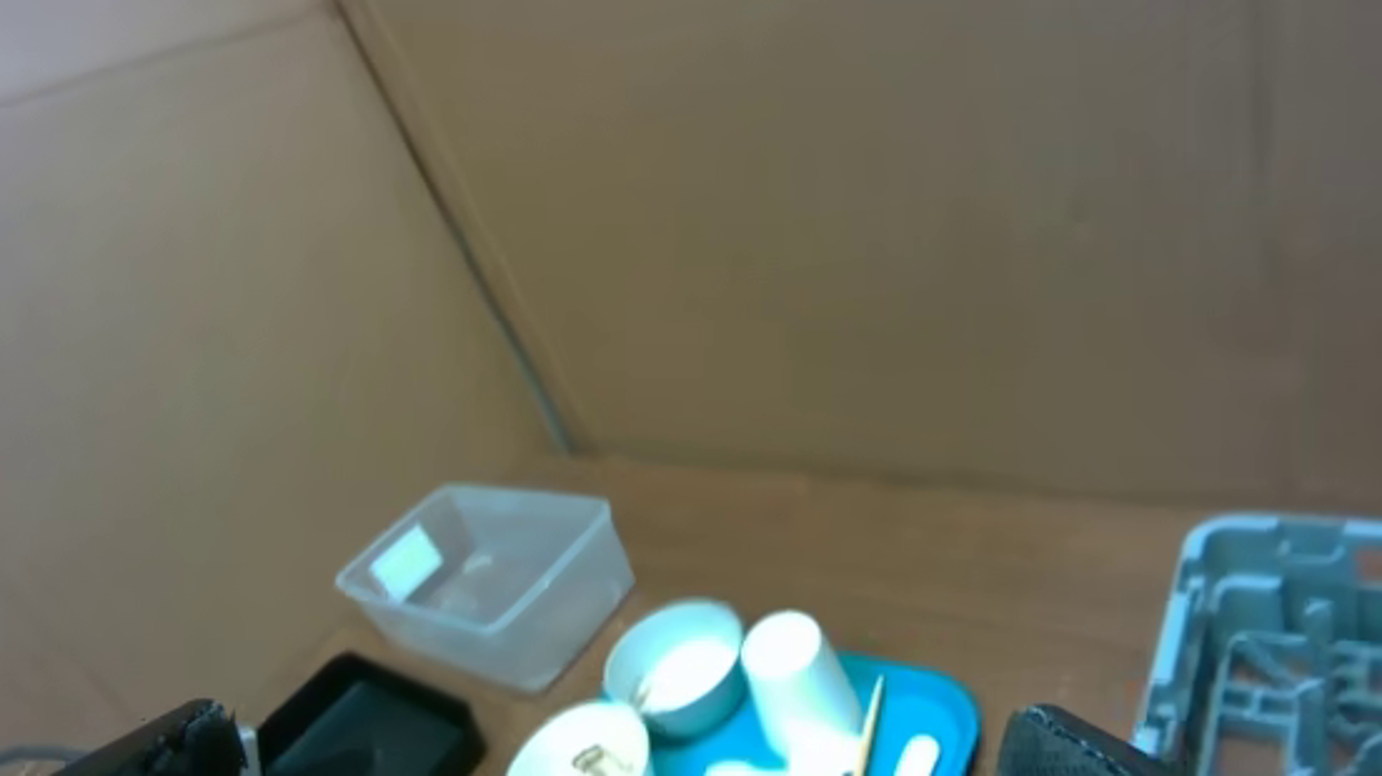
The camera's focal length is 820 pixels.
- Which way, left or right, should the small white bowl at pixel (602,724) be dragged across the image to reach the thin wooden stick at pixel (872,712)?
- Right
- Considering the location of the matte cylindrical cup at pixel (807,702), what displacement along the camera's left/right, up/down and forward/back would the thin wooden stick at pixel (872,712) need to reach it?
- Left by 50 mm, up by 13 mm, back by 18 mm
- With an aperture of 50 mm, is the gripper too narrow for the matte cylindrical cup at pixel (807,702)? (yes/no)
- Yes
